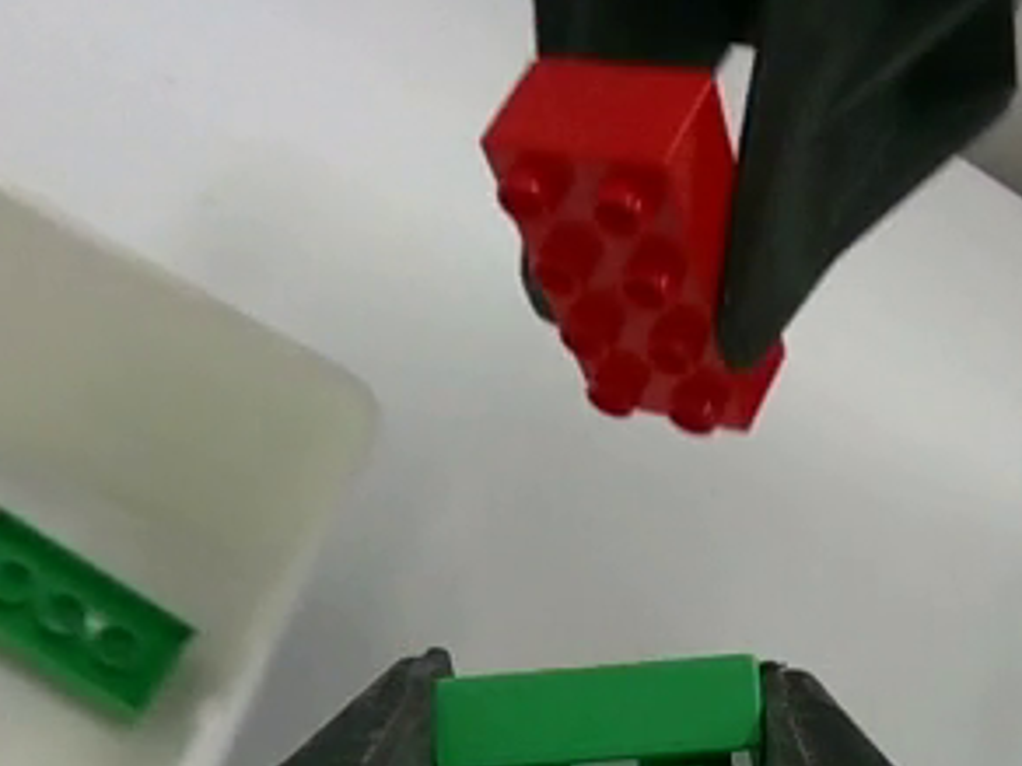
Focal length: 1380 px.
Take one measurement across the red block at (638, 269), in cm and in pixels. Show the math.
Physical size: about 6.3 cm
Edge pixels: (585, 59), (679, 429)
Apparent size = sqrt((679 - 585)^2 + (429 - 59)^2) = 382 px
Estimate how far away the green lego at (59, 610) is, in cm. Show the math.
Physical size: about 3.3 cm
Edge pixels: (26, 665), (89, 564)
Apparent size = sqrt((89 - 26)^2 + (665 - 564)^2) = 119 px
Depth = focal length * physical size / apparent size = 1380 * 3.3 / 119 = 38.3 cm
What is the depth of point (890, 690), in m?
0.527
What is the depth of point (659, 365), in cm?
22.6
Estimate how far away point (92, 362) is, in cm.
36.2
